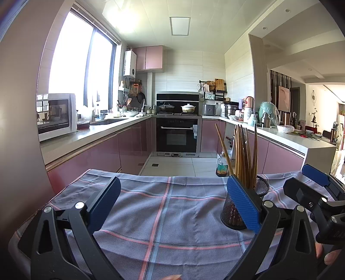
Which is at less depth: the holder at pixel (230, 214) or the oven at pixel (176, 138)?

The holder is nearer.

What distance is the chopsticks at pixel (243, 155) from the camera at? Roughly is fine.

27 centimetres, roughly.

I'm wondering whether the oven at pixel (176, 138) is less wide than 140 centimetres. Answer yes or no.

Yes

